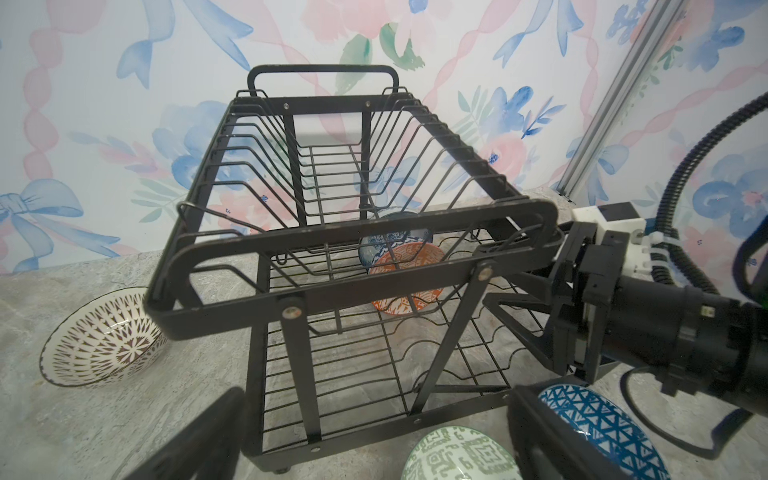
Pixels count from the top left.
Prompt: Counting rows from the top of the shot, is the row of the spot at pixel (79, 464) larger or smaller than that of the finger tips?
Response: The row number is larger for the spot at pixel (79, 464).

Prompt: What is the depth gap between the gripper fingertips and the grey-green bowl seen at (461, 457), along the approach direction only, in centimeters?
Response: Around 8.8 cm to go.

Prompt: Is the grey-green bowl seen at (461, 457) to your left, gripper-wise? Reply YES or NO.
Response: NO

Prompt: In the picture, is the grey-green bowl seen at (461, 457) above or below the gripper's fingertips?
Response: In the picture, the grey-green bowl seen at (461, 457) is below the gripper's fingertips.

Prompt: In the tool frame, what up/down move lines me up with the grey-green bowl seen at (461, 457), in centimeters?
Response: Move 20.4 cm down.

